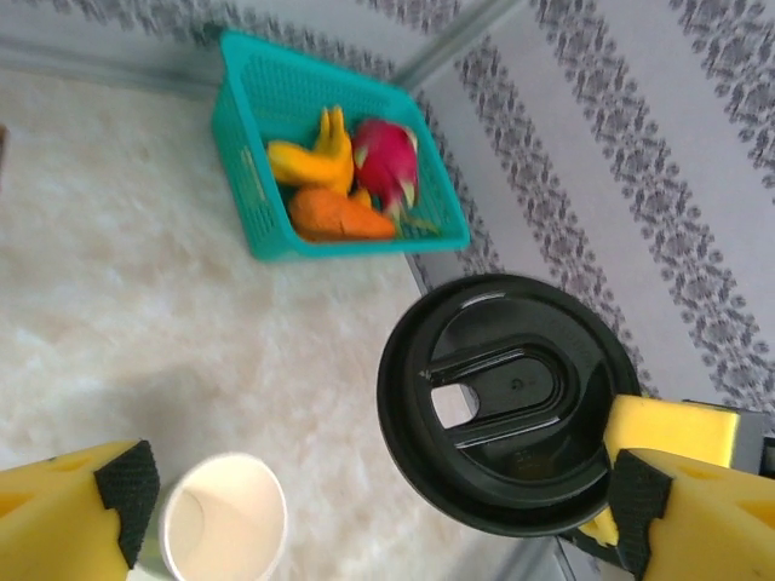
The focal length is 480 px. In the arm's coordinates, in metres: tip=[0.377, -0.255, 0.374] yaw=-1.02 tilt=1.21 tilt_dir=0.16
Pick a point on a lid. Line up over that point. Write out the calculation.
Lid: pixel (521, 471)
Spot straight below the gripper: left of the image
Gap right in the image ≈ 0.066 m
Gap up in the image ≈ 0.011 m
Image right, in the arm's axes = (cos(yaw), sin(yaw)) = (cos(-1.02), sin(-1.02)) = (0.523, -0.852)
Image up, in the arm's axes = (-sin(yaw), cos(yaw)) = (0.852, 0.523)
Move = gap right · image right + gap up · image up = 0.066 · (0.523, -0.852) + 0.011 · (0.852, 0.523) = (0.044, -0.050) m
Goal = tip + move = (0.377, -0.255) + (0.044, -0.050) = (0.421, -0.305) m
Length of the move = √(0.044² + (-0.050)²) = 0.067 m
Lined up before moving (within 0.02 m)? 0.067 ≥ 0.02, so no
